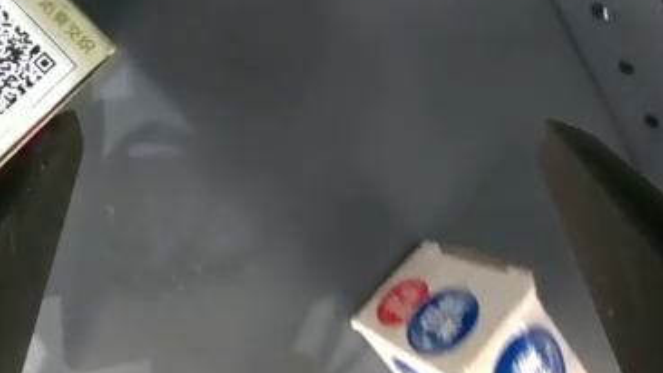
- How far away does the spot at 279,17 sit from the point where this was shot? I need it in cm. Answer in JSON.
- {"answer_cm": 16.7}
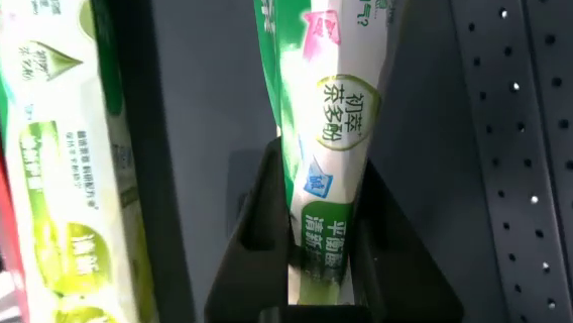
- How far away does the spot at 393,267 sit from the point where this was shot? I need it in cm. Answer in JSON.
- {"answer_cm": 7.6}
